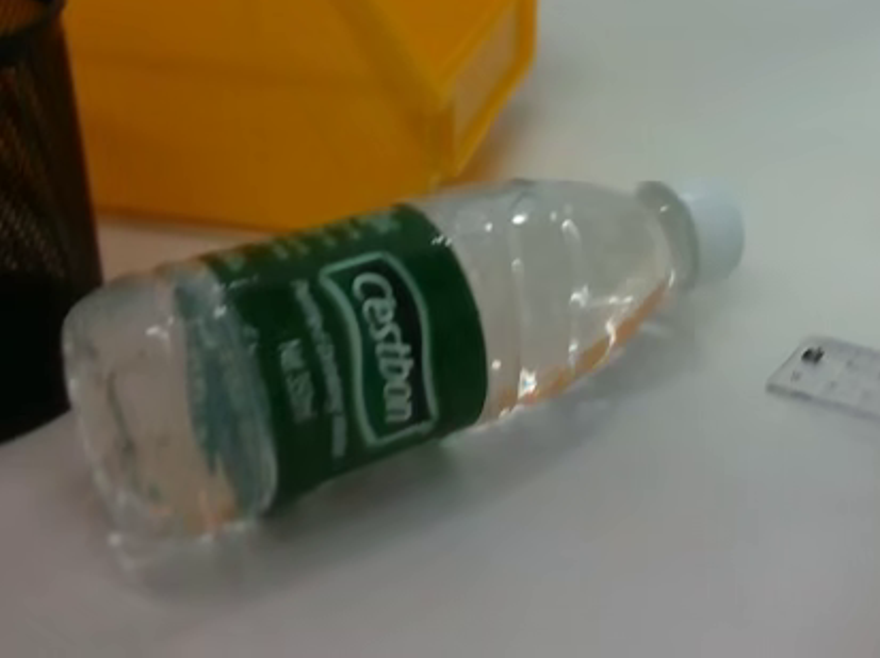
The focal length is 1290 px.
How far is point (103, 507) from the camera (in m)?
0.31
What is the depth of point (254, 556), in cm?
29.1
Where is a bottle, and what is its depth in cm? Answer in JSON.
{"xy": [239, 375], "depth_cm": 27.1}
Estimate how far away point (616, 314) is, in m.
0.34
